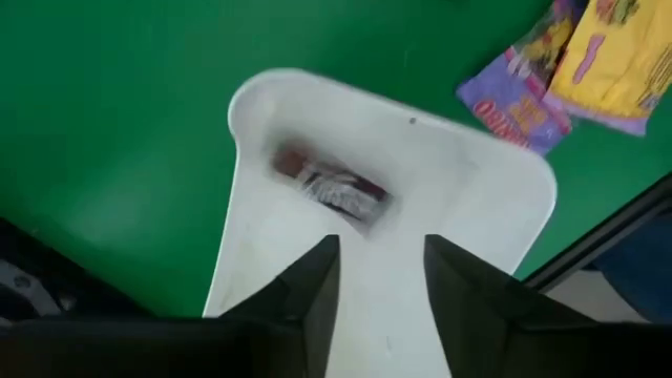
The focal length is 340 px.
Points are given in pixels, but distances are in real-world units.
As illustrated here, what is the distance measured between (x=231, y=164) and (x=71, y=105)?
0.098m

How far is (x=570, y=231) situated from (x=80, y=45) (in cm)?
33.3

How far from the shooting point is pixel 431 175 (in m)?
0.216

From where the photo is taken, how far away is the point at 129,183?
0.717 feet

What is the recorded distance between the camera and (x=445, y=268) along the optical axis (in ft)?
0.276

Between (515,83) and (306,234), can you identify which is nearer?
(515,83)

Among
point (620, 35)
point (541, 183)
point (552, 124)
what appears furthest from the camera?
point (552, 124)

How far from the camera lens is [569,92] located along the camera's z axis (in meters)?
0.189

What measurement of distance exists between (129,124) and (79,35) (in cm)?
5.2

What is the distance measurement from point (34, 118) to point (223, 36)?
12.7cm

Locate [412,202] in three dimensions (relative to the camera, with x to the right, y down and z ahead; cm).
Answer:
(4.8, 0.6, 22.1)

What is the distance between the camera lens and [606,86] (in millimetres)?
186

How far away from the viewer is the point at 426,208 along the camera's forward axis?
0.223 metres

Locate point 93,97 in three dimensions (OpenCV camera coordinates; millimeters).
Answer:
(-145, -56, 199)

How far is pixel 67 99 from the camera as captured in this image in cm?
19.9

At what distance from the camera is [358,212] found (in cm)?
20.0

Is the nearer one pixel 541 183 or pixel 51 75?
pixel 541 183

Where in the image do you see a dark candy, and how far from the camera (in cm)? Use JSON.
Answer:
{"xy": [331, 186], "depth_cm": 19.7}

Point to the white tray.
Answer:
(473, 210)
